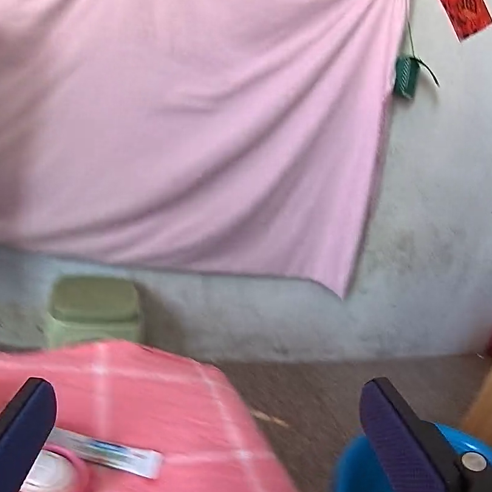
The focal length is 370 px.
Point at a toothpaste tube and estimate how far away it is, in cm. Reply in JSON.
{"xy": [118, 457], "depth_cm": 24.3}
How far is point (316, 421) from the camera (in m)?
1.07
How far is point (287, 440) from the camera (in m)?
0.98
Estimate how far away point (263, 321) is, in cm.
127.0
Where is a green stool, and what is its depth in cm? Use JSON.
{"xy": [88, 308], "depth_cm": 87.2}
